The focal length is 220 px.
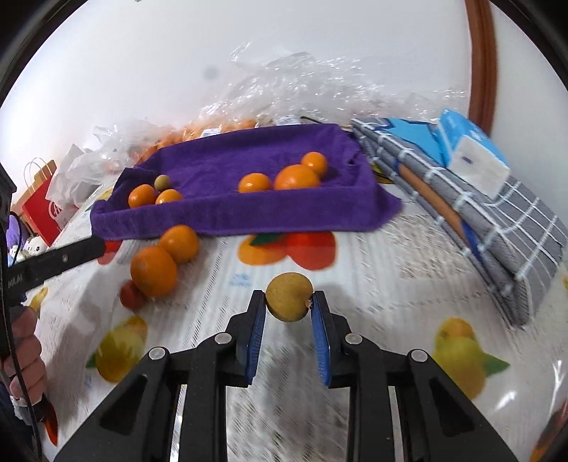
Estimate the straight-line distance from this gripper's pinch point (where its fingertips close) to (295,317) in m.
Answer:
0.018

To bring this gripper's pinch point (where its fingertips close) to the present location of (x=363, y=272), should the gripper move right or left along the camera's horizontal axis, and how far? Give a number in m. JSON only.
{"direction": "right", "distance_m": 0.056}

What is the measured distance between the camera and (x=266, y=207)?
7.21 inches

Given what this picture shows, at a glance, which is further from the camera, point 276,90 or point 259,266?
point 276,90

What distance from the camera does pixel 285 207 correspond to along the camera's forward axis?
18.2cm

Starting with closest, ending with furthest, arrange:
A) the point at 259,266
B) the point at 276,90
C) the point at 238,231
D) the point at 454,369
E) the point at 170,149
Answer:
the point at 454,369 < the point at 259,266 < the point at 238,231 < the point at 170,149 < the point at 276,90

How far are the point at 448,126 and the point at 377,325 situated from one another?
295 mm

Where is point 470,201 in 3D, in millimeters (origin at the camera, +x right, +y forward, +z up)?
(156, 137, 34)

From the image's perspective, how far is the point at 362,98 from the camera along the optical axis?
356 millimetres

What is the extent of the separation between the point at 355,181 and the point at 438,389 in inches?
7.80

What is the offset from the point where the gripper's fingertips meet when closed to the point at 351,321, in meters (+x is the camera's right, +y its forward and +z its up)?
(0.040, 0.003, -0.015)

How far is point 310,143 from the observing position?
0.319 m

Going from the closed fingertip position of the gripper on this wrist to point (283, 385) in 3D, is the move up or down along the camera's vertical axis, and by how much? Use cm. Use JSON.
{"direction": "down", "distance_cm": 4.6}

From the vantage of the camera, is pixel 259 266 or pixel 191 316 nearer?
pixel 191 316

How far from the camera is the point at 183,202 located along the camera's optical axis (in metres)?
0.185

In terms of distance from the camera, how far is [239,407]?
0.096m

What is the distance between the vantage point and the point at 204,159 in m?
0.336

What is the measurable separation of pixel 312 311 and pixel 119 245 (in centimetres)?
24.5

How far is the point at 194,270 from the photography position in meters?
0.175

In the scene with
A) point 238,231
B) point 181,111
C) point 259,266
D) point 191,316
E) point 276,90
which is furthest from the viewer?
point 181,111

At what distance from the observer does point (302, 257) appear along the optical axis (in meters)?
0.176

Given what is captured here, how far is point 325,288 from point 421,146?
241 mm

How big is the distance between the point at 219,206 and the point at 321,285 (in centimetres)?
11.0

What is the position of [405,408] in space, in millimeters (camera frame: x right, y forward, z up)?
(40, 49, -56)

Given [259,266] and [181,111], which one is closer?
[259,266]

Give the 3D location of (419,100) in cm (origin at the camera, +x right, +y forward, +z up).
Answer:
(29.7, 35.2, 32.2)

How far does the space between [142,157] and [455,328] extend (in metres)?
0.541
